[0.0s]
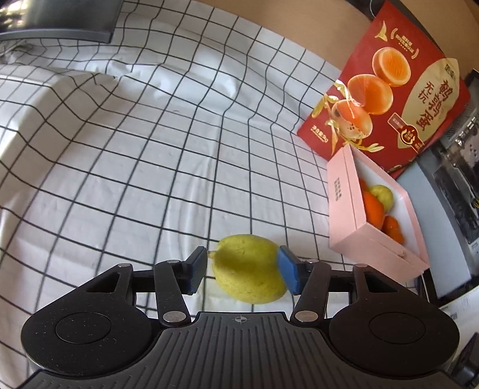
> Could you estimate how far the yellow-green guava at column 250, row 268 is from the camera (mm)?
145
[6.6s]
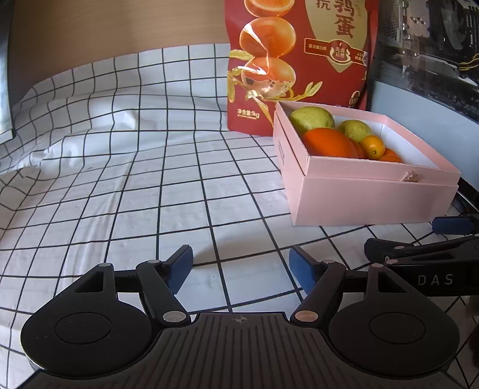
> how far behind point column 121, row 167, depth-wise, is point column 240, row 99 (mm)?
62
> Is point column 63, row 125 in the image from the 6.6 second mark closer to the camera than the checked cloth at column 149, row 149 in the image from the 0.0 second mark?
No
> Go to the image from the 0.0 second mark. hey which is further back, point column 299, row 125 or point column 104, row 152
point column 299, row 125
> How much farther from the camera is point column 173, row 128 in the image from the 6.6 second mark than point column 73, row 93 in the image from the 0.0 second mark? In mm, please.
127
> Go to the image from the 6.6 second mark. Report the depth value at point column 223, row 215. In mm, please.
203
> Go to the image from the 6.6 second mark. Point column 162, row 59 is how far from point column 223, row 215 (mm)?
314
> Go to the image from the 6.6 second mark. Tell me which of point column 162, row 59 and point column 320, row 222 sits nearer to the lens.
point column 320, row 222
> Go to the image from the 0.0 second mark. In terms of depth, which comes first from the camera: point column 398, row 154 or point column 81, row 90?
point column 81, row 90
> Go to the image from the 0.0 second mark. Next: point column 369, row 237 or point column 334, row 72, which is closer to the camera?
point column 369, row 237
